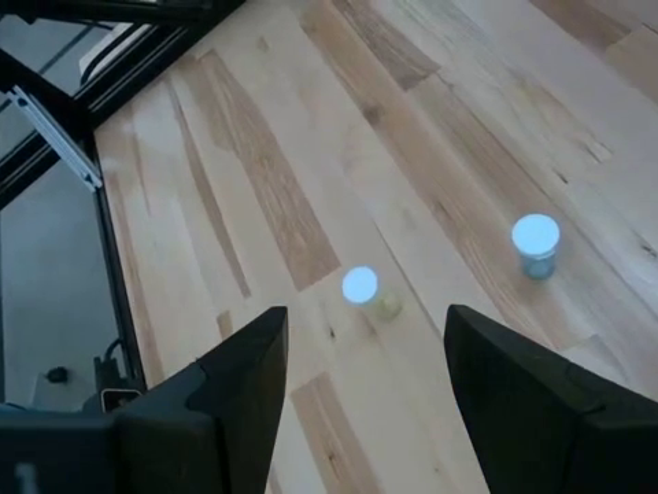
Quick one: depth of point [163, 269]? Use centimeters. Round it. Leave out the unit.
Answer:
49
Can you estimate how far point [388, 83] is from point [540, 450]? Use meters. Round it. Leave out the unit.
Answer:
0.42
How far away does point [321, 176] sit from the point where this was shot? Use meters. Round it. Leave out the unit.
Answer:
0.44
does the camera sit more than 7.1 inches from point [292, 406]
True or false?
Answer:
True
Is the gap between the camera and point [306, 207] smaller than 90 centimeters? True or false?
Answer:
True
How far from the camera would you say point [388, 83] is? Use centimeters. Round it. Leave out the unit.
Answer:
44
